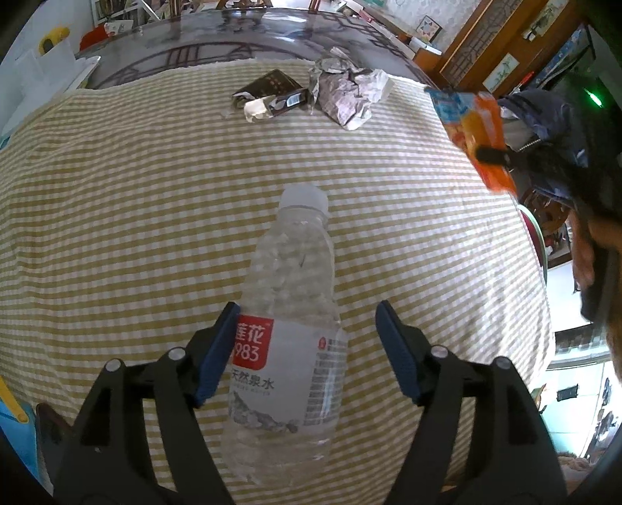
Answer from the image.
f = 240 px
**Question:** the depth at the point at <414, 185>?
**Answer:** 221 mm

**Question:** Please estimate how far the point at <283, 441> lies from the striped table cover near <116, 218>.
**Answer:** 188 mm

